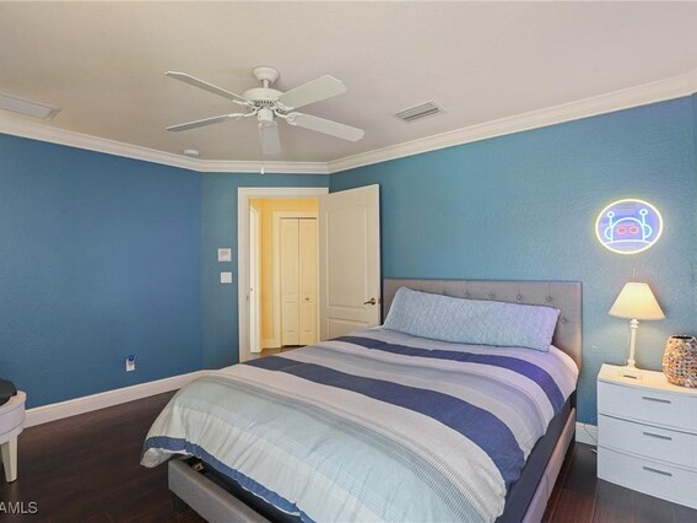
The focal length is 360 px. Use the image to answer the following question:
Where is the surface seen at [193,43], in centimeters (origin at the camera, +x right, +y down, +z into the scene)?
(-81, -114, 189)

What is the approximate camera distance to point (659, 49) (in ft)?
6.67

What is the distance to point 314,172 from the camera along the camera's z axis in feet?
14.3

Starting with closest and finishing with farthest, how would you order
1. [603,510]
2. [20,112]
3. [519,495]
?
[519,495] < [603,510] < [20,112]

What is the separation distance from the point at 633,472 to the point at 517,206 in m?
1.92

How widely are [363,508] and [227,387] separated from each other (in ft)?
3.23

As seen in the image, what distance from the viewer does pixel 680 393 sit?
1.99 metres

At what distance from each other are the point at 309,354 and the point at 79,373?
237cm

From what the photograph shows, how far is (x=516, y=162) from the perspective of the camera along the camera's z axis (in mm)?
3024

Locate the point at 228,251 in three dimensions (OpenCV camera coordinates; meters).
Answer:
(-1.40, -0.12, 4.22)

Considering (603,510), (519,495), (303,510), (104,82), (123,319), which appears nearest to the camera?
(303,510)

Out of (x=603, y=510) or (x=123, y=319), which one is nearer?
(x=603, y=510)

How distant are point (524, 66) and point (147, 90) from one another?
94.2 inches

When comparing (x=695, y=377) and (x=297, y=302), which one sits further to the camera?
(x=297, y=302)

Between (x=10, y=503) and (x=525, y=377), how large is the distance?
2928 mm

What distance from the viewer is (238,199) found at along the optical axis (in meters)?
4.22

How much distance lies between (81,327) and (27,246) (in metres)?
0.81

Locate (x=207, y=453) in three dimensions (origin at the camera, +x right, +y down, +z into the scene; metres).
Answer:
(-0.63, 0.86, 1.62)

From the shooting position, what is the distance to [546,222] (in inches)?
113

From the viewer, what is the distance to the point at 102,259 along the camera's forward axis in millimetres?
3419

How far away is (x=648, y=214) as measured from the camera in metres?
2.47

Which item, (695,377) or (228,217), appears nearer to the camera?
(695,377)

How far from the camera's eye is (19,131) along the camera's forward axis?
2.93 metres
